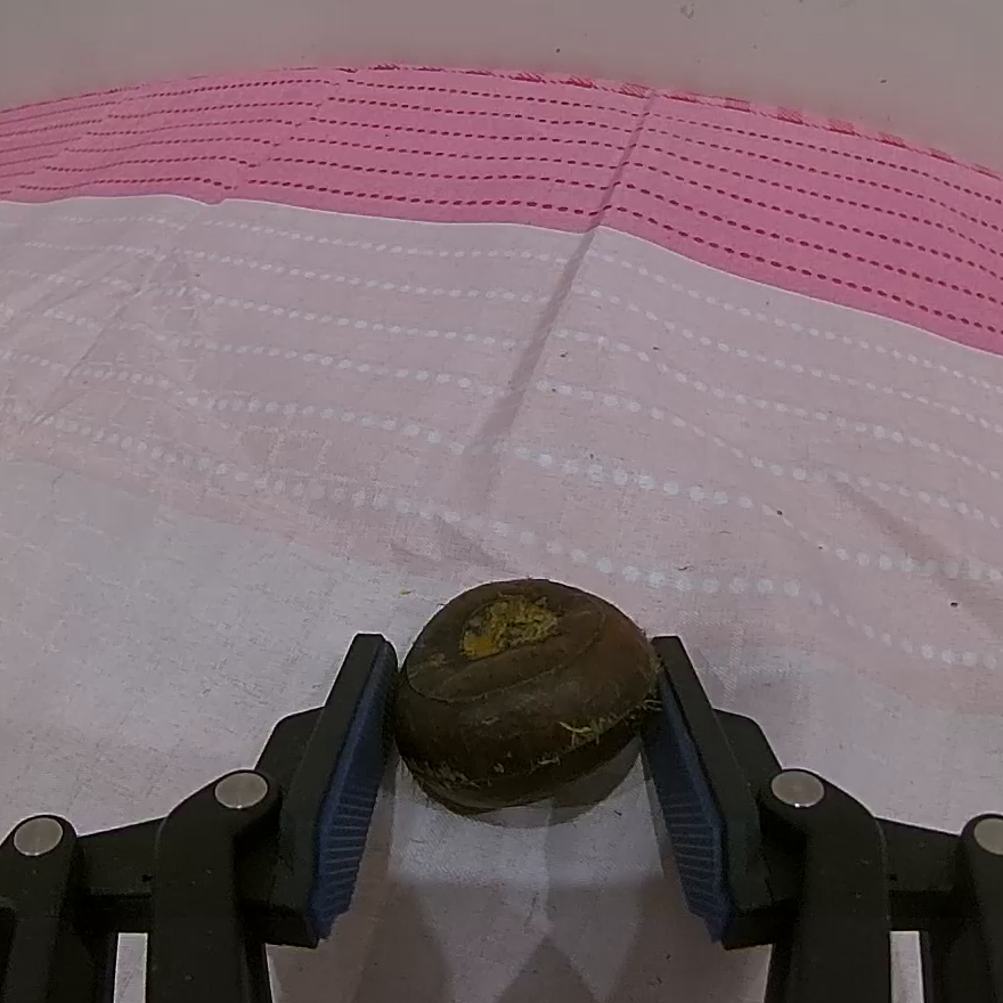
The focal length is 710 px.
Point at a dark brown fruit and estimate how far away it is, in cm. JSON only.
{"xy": [527, 684], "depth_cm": 9.6}
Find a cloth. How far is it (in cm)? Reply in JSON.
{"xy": [983, 489], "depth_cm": 14.9}
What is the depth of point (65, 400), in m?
0.17
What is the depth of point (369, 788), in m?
0.09
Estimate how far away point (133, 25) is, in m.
0.32
